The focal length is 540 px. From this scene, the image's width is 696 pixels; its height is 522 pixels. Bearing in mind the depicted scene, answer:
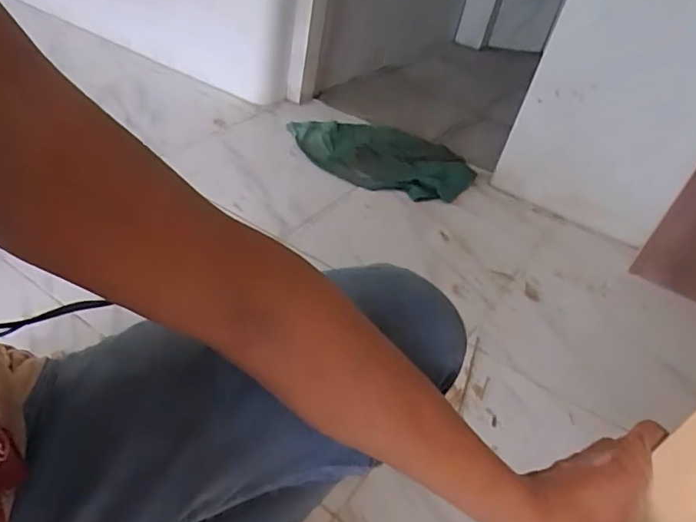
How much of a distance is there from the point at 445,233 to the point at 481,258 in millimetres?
104

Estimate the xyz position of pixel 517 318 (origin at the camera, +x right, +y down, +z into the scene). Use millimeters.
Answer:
(313, 112, 1060)

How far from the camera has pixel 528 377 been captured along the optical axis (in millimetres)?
969

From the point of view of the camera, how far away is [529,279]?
1.153 meters

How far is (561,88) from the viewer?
4.630 feet

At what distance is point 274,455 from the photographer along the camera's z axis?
0.380 metres

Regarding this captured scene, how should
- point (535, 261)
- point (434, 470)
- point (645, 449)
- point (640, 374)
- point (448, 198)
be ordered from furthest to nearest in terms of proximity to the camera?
point (448, 198) > point (535, 261) > point (640, 374) > point (645, 449) > point (434, 470)

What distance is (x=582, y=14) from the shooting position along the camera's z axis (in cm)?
147.3

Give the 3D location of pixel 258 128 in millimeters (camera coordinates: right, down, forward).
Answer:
(-259, -373, 1546)

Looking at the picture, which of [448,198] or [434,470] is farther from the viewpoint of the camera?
[448,198]

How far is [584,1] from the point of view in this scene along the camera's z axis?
1.476 metres

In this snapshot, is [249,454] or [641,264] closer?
[249,454]

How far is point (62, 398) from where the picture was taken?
0.401 metres

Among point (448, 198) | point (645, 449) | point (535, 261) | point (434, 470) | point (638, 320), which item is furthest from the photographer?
point (448, 198)

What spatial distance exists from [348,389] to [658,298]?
1.014 metres

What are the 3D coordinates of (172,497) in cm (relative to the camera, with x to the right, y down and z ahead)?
(-12.6, 16.9, 36.8)

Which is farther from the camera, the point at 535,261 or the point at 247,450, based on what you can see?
the point at 535,261

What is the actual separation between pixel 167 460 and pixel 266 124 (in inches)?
51.40

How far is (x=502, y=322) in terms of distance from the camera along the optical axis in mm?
1038

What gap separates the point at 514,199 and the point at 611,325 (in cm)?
48.0

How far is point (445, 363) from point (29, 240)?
0.298 meters

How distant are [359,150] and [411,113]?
46.6 centimetres

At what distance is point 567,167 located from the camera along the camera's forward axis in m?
1.477
